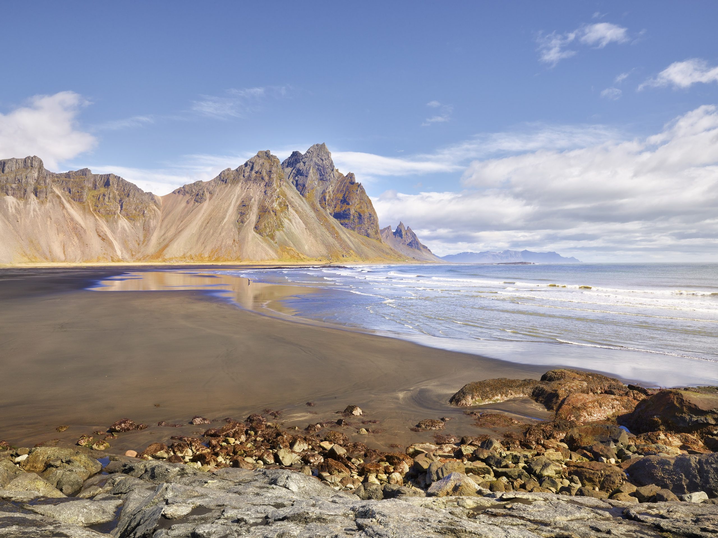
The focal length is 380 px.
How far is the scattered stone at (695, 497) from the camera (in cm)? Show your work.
Edge pixels: (680, 499), (707, 496)
Physical size ≈ 32.7 cm
Size in the image = sqrt((707 - 680)^2 + (499 - 496)^2) = 27 px
Depth = focal length * physical size / size in the image = 380 * 32.7 / 27 = 460.2 cm
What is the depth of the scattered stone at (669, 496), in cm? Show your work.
Edge pixels: (655, 499), (678, 498)
Physical size ≈ 27.9 cm
Size in the image = sqrt((678 - 655)^2 + (499 - 498)^2) = 23 px
Depth = focal length * physical size / size in the image = 380 * 27.9 / 23 = 461.0 cm
